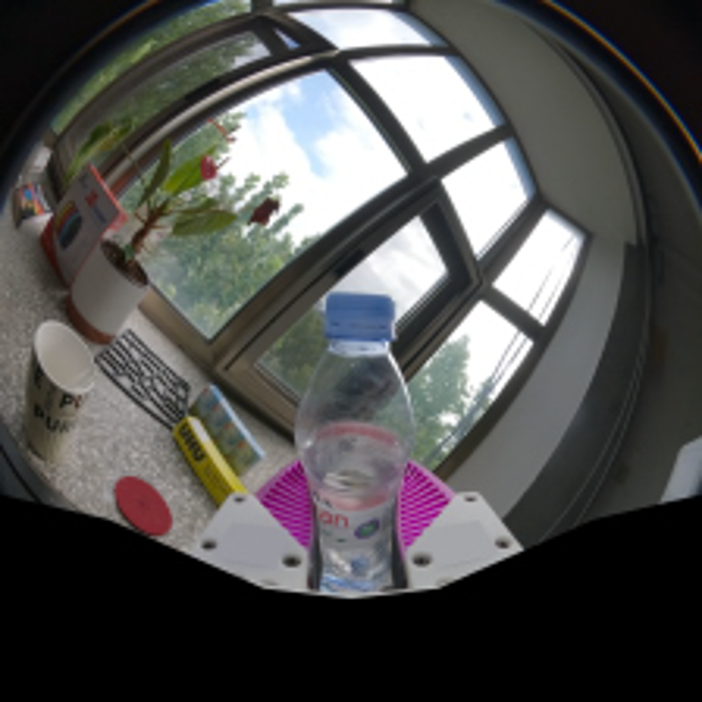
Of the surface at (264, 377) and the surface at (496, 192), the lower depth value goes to the surface at (264, 377).
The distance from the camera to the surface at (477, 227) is 1.245 metres.
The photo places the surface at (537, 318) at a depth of 1.186 metres.
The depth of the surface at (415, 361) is 1.171 metres.
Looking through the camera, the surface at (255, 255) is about 0.828 metres away.
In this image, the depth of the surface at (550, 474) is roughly 0.733 metres.
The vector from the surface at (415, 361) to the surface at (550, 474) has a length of 0.762 metres.
